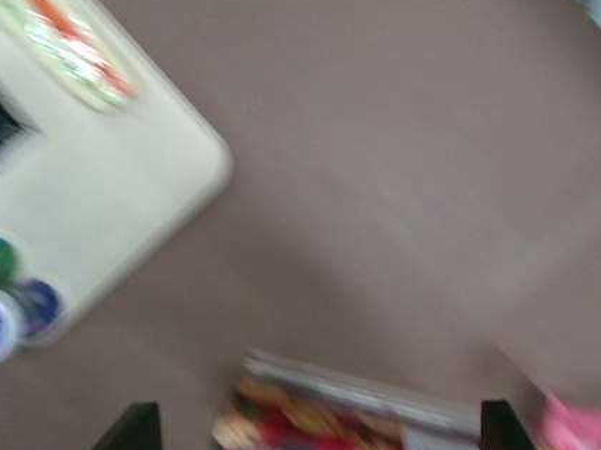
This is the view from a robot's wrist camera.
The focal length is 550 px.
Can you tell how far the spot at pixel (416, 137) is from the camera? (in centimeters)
50.1
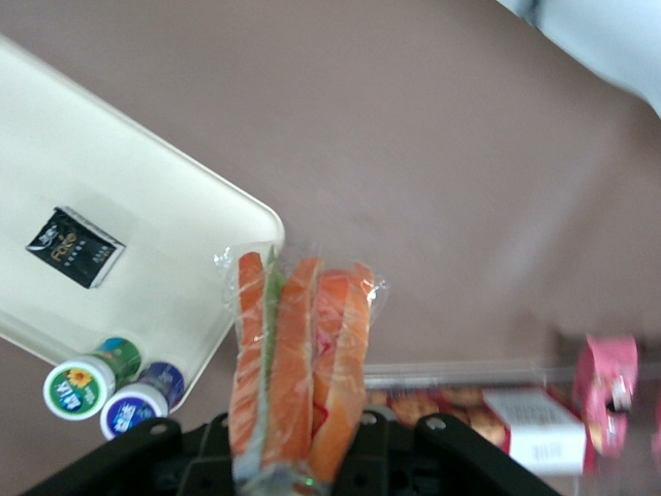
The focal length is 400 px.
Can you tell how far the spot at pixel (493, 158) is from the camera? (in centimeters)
45.8
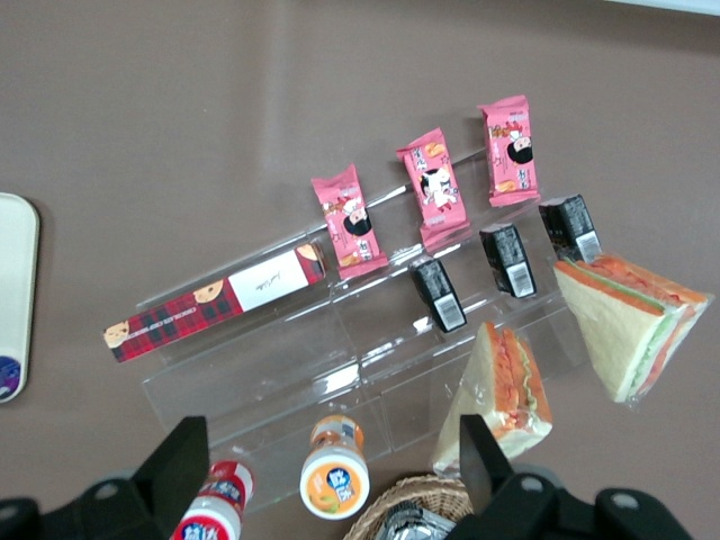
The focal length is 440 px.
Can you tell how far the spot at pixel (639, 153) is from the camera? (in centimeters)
56.2
